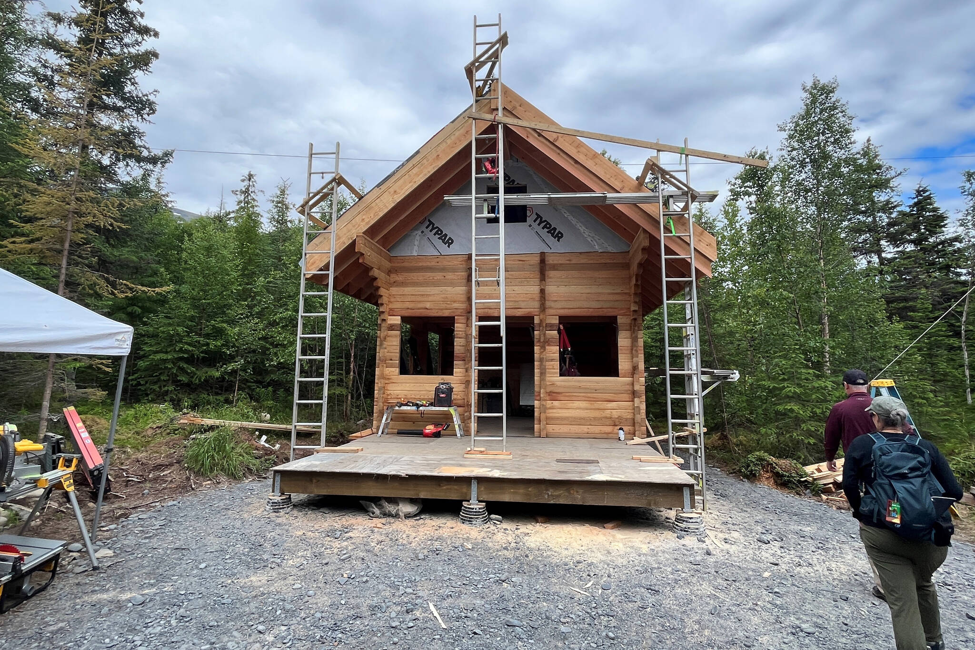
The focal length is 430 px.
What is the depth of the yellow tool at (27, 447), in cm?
319.5
